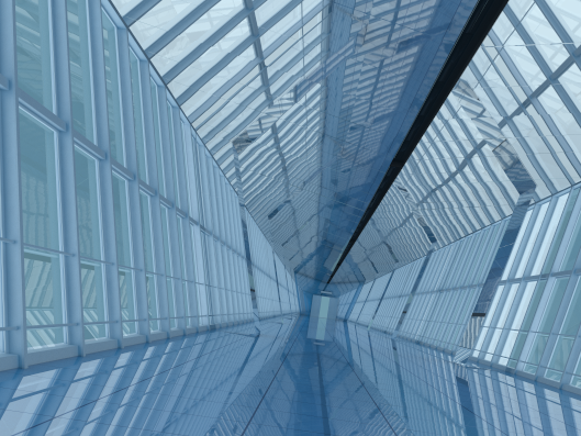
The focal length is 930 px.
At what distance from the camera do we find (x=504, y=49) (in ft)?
31.8

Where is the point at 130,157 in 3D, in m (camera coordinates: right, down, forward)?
(-2.38, -0.93, 14.30)

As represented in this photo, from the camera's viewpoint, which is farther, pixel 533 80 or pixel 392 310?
pixel 392 310

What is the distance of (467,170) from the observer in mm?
19309

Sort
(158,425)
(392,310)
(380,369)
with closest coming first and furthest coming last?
(158,425), (380,369), (392,310)

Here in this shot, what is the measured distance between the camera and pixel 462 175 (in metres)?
20.0

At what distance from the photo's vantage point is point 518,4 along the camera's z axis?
8.12m

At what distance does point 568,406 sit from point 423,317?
28584mm

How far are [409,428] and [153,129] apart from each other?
983cm

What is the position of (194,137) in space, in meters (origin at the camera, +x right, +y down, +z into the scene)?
(-2.44, -2.07, 24.27)

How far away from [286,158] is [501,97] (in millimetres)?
10730

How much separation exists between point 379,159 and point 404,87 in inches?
240

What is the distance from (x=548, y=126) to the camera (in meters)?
14.6

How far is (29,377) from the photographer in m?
7.49

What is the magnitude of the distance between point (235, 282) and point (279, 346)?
4026mm

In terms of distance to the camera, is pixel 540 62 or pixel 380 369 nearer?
pixel 540 62

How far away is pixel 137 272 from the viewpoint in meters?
14.1

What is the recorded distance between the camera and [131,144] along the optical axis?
14315mm

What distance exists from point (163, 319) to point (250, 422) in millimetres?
9291

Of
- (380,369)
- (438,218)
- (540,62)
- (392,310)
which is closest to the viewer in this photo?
(540,62)

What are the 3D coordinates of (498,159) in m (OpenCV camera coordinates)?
(3.99, -1.09, 17.95)

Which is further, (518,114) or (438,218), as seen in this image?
(438,218)

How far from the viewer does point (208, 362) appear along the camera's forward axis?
11635 mm
